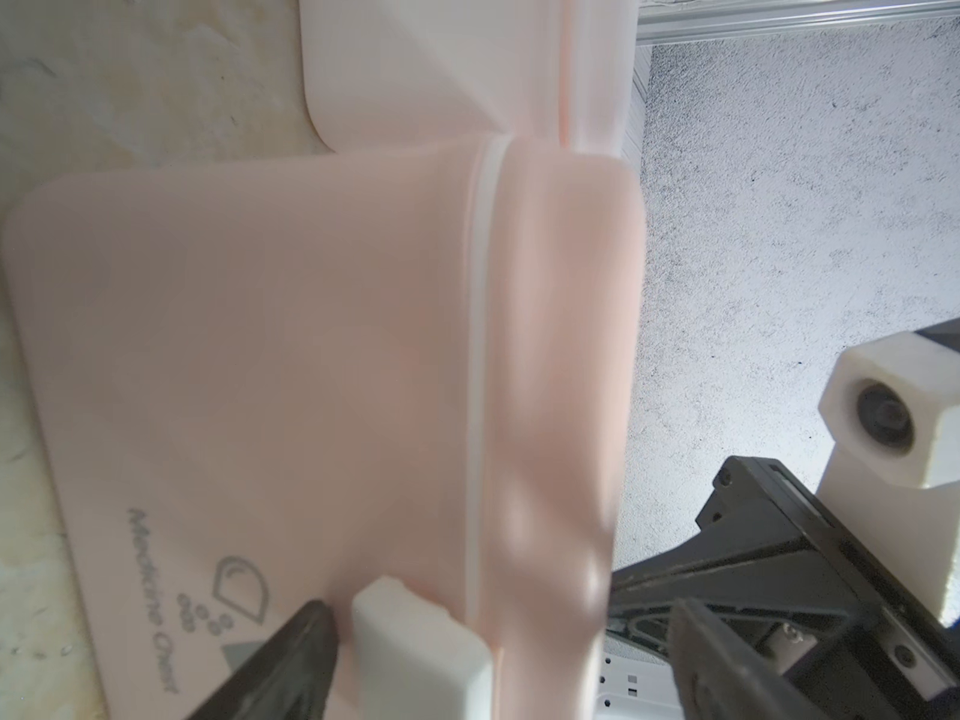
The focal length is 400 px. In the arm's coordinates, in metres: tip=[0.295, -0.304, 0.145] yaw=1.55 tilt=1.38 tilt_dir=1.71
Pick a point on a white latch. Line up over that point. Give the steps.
White latch: pixel (419, 647)
Spot straight below the gripper: (161, 551)
Gap right in the picture ≈ -0.021 m, after correcting for the viewing angle (in raw pixels, the point is right of the landing spot)
Gap up in the picture ≈ 0.011 m, after correcting for the viewing angle (in raw pixels, the point is below the landing spot)
Picture right, in the arm's axes = (cos(yaw), sin(yaw)) = (cos(1.55), sin(1.55)) = (0.021, 1.000)
Picture up, in the arm's axes = (-sin(yaw), cos(yaw)) = (-1.000, 0.021)
Move = gap right × picture right + gap up × picture up = -0.021 × (0.021, 1.000) + 0.011 × (-1.000, 0.021) = (-0.011, -0.021) m
New position = tip + move = (0.295, -0.304) + (-0.011, -0.021) = (0.284, -0.325) m
Distance to move = √((-0.011)² + (-0.021)²) = 0.024 m
Lined up already (within 0.02 m)? 0.024 ≥ 0.02, so no
